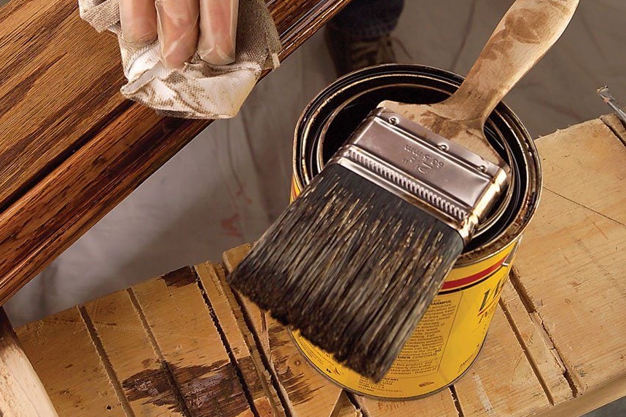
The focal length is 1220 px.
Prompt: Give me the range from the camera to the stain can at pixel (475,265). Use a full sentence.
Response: The stain can at pixel (475,265) lies at roughly 21.6in from the camera.

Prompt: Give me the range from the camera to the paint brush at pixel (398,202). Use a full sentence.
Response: The paint brush at pixel (398,202) lies at roughly 21.3in from the camera.

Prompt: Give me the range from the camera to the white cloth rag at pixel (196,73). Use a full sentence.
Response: The white cloth rag at pixel (196,73) lies at roughly 23.8in from the camera.

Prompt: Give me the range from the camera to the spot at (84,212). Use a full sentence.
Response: The spot at (84,212) lies at roughly 24.9in from the camera.

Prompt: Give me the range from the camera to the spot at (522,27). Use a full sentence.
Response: The spot at (522,27) lies at roughly 23.0in from the camera.

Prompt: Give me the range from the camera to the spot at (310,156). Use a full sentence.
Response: The spot at (310,156) lies at roughly 22.7in from the camera.

